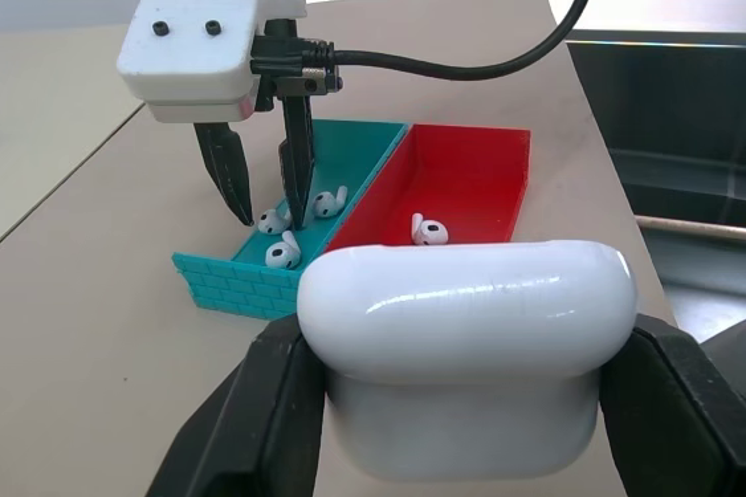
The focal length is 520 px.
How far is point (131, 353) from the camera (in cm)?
24.3
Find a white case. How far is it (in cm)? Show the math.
Position in the image: (471, 354)
Edge pixels: (328, 366), (612, 357)
Span in the image = √((612 − 328)² + (366 − 357)²) = 284 px
Physical span ≈ 4.3 cm
Distance from the camera = focal length × physical span ÷ span in the image = 520 × 4.3 ÷ 284 = 7.9 cm
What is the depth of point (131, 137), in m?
0.43
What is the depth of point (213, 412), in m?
0.07
